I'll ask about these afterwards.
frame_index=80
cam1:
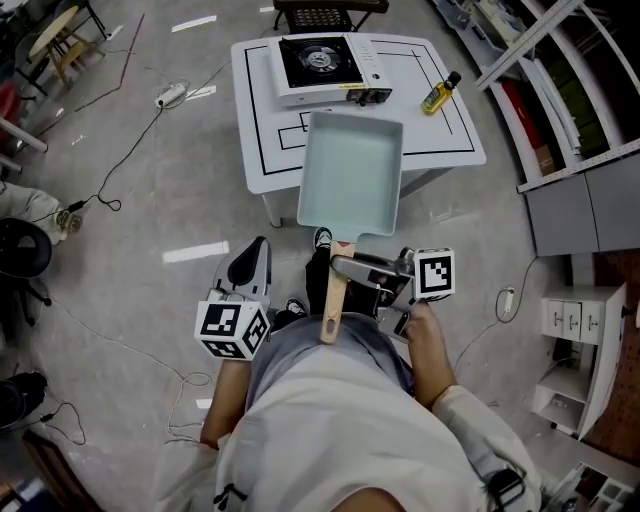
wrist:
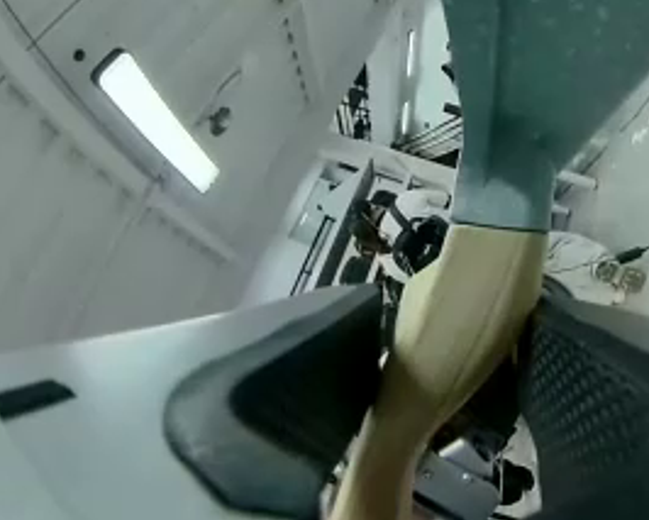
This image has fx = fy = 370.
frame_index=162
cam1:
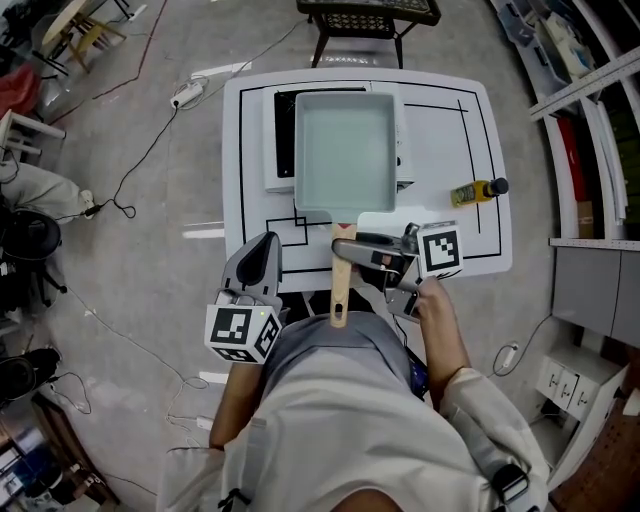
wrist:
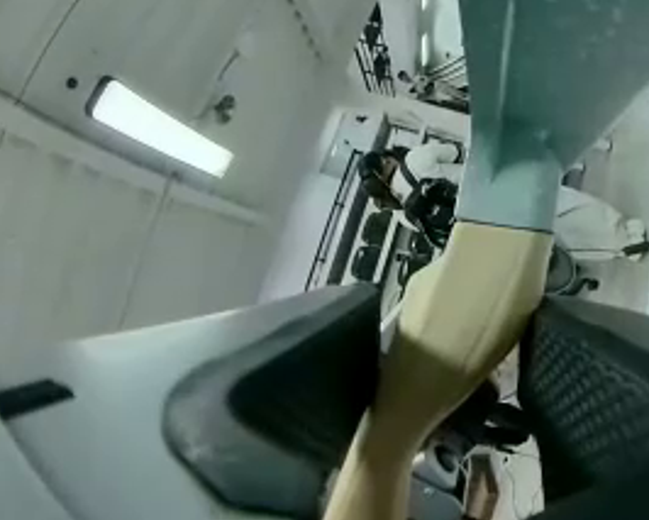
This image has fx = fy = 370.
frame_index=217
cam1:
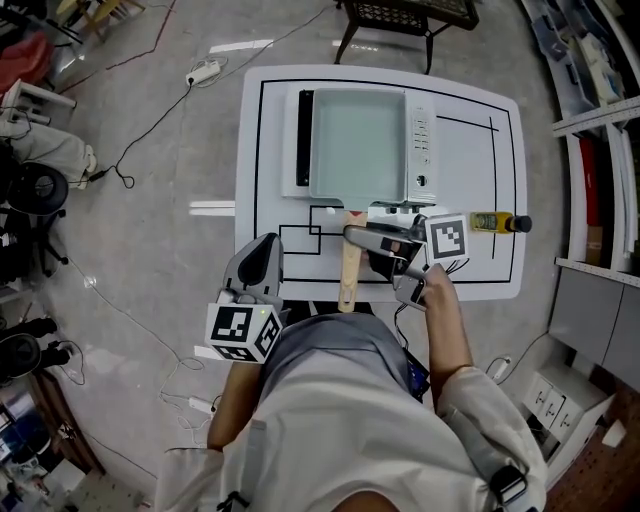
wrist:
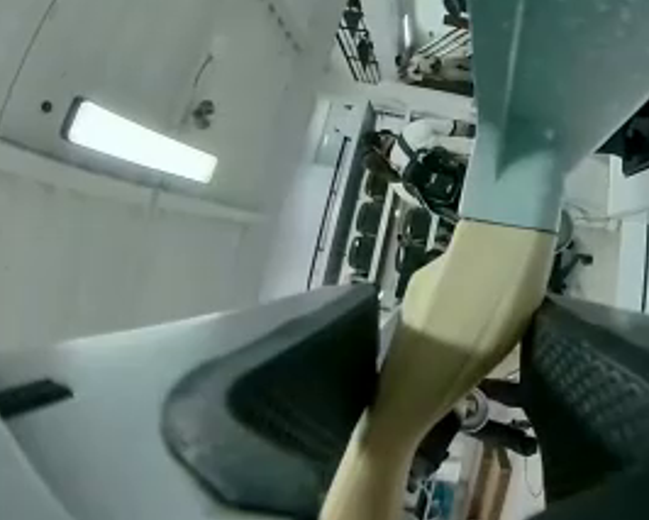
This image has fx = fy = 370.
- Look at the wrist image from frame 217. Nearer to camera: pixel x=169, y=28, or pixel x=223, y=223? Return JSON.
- {"result": "pixel x=169, y=28"}
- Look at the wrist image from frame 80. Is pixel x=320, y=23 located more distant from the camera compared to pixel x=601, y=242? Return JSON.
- {"result": true}
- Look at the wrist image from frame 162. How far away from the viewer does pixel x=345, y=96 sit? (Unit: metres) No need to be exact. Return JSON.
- {"result_m": 3.9}
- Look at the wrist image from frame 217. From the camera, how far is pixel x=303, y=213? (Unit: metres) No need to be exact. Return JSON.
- {"result_m": 5.0}
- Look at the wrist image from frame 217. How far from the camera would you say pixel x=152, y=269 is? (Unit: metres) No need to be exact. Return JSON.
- {"result_m": 3.0}
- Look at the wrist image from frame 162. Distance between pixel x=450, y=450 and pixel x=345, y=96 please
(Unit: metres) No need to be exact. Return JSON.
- {"result_m": 4.2}
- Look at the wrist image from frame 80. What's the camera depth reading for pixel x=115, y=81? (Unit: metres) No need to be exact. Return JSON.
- {"result_m": 1.6}
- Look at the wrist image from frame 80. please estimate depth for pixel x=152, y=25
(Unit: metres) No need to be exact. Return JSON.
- {"result_m": 2.0}
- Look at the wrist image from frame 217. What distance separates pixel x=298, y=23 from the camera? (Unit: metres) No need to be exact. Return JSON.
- {"result_m": 3.3}
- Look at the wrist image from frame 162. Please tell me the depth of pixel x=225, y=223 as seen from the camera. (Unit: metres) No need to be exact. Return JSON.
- {"result_m": 3.7}
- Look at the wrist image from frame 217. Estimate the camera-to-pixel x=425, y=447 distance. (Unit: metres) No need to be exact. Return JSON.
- {"result_m": 0.3}
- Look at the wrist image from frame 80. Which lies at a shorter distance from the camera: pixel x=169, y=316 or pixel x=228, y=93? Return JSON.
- {"result": "pixel x=228, y=93"}
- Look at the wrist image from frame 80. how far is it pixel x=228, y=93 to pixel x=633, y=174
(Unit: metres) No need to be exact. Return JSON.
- {"result_m": 2.8}
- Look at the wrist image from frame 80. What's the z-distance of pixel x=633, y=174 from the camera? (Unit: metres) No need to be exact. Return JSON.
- {"result_m": 1.6}
